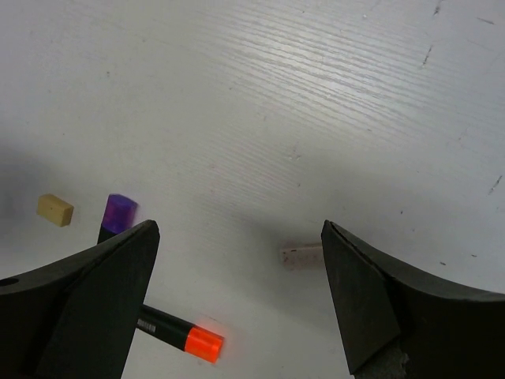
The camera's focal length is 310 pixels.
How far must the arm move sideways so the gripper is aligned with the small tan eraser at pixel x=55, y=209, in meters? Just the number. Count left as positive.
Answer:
0.195
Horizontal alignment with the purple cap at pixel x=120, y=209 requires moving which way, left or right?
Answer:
left
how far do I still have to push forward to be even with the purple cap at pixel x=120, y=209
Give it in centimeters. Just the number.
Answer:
8.9
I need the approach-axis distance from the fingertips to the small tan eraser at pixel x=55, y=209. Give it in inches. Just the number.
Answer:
4.0
